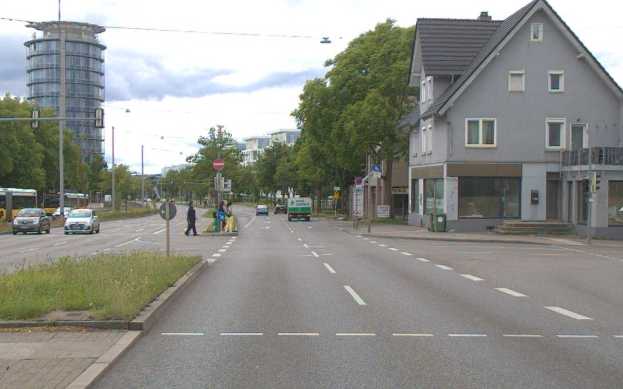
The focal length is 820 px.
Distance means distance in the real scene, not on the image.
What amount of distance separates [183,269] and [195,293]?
8.10 ft

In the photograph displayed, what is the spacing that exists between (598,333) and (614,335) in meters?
0.19

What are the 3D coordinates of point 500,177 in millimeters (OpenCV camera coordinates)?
(10171, -894, 44295)

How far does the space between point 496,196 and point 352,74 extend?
16878 millimetres

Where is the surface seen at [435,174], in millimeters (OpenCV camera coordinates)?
(7109, -1080, 46995)

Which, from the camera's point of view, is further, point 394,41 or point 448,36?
point 394,41

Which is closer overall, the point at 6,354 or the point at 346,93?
the point at 6,354

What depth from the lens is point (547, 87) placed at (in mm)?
44296

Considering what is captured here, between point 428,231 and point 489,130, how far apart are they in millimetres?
6151

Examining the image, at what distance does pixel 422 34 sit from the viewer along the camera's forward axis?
4861cm

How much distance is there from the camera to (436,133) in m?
46.9

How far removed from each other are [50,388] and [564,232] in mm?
39069

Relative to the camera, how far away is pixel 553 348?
9158 mm

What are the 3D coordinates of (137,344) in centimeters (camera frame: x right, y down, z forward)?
(-192, 158, 898)

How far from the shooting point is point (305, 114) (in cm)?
6317

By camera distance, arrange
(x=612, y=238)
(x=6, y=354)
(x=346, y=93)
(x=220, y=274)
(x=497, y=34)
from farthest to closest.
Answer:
(x=346, y=93), (x=497, y=34), (x=612, y=238), (x=220, y=274), (x=6, y=354)

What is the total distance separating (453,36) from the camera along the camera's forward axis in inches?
1914

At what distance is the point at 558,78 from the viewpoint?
4448 centimetres

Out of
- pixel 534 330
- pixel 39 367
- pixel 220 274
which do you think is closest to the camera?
pixel 39 367

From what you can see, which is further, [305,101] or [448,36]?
[305,101]

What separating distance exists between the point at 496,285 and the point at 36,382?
11381 mm

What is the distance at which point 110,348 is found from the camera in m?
8.38

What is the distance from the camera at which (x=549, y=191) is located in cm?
4488
